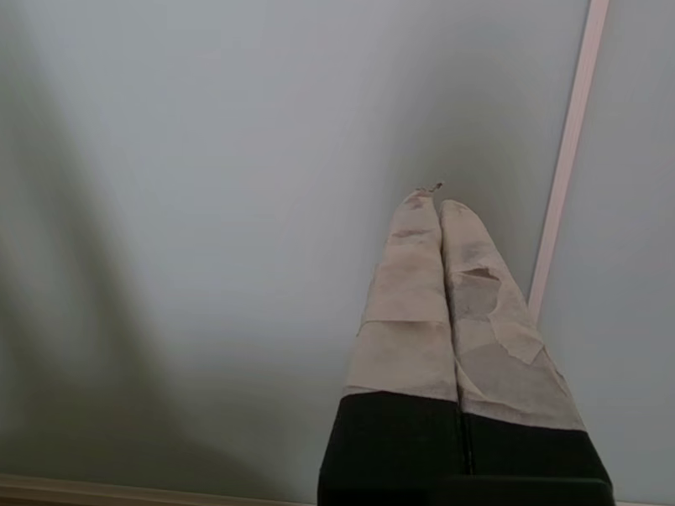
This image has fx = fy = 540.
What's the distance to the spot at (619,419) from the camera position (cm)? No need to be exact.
62 cm
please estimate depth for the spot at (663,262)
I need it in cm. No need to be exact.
49 cm
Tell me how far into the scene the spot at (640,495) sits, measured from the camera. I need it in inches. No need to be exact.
28 in
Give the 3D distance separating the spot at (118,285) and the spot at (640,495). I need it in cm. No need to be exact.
71 cm
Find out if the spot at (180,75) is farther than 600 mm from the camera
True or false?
false
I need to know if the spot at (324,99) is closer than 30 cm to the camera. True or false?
false
